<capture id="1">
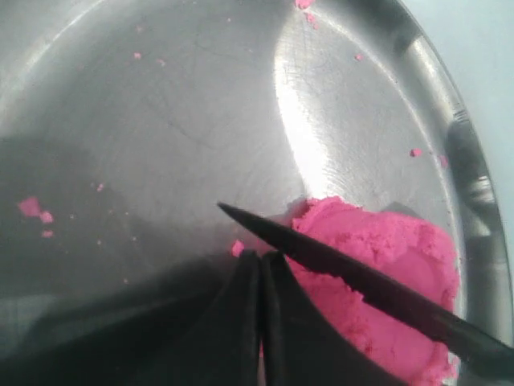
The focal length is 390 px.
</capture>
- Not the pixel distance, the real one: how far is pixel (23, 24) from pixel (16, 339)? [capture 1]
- My estimate is 7.4 cm.
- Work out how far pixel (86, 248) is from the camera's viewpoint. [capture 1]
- The camera is 10.0 cm from pixel (86, 248).
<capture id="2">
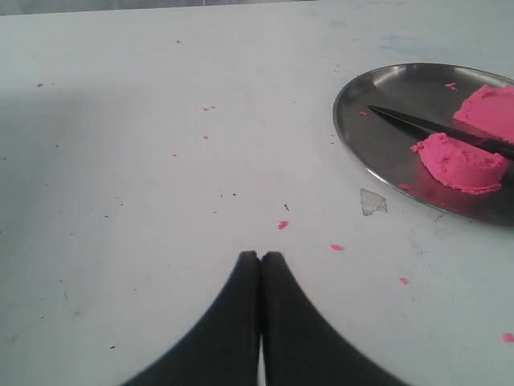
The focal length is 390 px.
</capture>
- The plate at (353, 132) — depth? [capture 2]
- I'd estimate 39.3 cm.
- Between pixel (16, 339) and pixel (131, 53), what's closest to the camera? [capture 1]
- Pretty sure it's pixel (16, 339).
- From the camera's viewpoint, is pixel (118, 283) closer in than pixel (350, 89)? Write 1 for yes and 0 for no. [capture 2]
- 1
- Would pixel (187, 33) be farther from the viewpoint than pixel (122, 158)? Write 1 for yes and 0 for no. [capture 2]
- 1
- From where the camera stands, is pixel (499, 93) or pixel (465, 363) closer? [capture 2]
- Pixel (465, 363), by the look of it.
